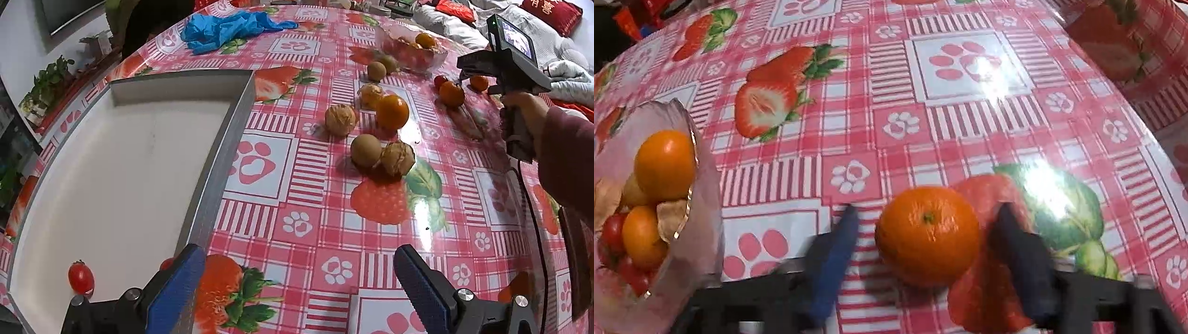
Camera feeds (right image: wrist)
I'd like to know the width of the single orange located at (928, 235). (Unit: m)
About 0.037 meters across.
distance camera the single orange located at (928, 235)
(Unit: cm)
I'd say 9.3 centimeters.
